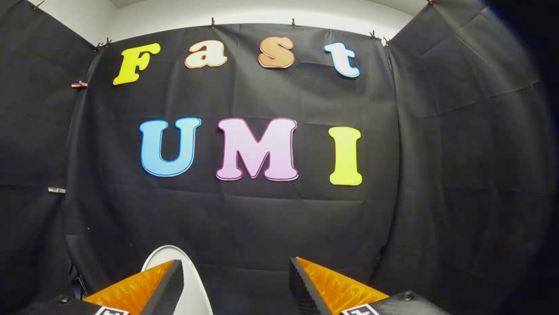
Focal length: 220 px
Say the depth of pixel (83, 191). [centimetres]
86.3 cm

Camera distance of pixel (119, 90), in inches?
39.6 in

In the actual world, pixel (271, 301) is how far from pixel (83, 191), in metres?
1.204 m

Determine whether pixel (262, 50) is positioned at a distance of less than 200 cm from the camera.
Yep

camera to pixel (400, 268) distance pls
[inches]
33.4 in

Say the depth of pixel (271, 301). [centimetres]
85.1 cm

